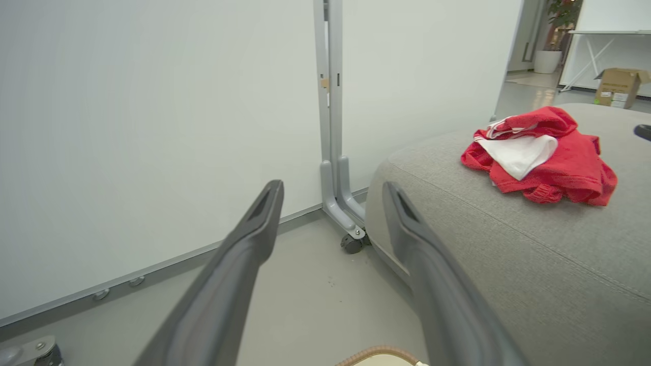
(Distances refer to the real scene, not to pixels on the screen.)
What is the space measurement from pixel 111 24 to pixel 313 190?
0.62 meters

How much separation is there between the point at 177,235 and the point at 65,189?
253 mm

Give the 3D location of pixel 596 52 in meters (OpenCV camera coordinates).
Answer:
(3.333, -1.518, 2.841)

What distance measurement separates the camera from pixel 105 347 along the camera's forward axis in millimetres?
520

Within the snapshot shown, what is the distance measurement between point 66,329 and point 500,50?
176.6cm

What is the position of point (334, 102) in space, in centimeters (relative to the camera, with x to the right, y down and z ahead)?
(2.7, -21.8, 74.6)

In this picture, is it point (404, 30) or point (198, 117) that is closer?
point (198, 117)

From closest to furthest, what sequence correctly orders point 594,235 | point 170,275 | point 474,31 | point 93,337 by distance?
point 594,235
point 93,337
point 170,275
point 474,31

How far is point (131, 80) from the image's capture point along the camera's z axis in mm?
475

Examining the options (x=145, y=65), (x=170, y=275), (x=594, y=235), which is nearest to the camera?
(x=594, y=235)

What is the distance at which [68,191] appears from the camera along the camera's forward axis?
1.588ft

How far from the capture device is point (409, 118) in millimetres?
936

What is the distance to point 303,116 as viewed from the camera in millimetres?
709

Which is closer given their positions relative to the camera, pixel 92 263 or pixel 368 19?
pixel 92 263

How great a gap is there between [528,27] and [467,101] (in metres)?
4.41

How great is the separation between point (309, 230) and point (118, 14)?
719 mm

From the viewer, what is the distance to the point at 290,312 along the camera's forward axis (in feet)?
1.96

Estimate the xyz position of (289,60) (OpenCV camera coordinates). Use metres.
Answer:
(-0.094, -0.291, 0.627)

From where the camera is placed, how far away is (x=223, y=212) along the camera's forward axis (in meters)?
0.69

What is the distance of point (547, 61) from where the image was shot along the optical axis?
410.5 centimetres

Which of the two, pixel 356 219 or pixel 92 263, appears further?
pixel 356 219

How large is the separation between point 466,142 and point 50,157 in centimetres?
86.9

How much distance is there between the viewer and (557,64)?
4.03m
